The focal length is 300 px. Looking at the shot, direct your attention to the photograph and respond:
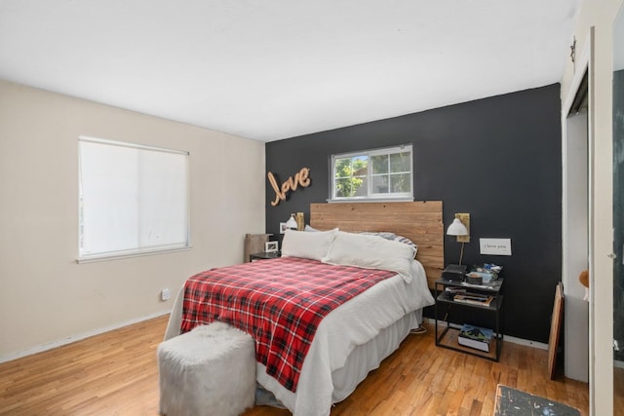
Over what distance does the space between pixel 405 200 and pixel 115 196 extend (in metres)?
3.14

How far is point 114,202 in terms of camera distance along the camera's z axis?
3172 mm

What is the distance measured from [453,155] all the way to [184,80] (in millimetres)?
2637

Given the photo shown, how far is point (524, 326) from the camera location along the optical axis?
2.70 meters

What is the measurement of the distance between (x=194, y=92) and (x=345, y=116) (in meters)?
1.65

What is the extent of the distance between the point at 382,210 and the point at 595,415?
8.21ft

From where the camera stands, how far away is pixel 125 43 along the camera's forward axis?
1.92 m

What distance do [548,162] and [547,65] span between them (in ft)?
2.61

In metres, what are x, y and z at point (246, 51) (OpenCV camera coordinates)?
(-0.45, -1.07, 2.04)

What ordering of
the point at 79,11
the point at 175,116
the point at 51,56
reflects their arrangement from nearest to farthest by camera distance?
1. the point at 79,11
2. the point at 51,56
3. the point at 175,116

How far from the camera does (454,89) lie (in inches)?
107

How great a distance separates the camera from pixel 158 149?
3.51m

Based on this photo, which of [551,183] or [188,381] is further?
[551,183]

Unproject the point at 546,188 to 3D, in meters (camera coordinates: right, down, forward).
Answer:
(2.02, -0.17, 2.60)

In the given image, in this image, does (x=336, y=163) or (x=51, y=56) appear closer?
(x=51, y=56)

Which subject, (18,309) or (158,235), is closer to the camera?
(18,309)

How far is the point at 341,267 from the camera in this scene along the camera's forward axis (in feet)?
9.62

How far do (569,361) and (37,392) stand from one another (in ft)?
12.2

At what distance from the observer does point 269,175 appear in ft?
15.2

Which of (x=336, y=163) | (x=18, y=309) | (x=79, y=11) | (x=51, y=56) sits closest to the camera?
(x=79, y=11)

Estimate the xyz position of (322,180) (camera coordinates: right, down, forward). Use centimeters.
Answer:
(14, -38, 415)

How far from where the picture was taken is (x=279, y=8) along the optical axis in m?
1.61

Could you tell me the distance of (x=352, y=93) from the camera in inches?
110
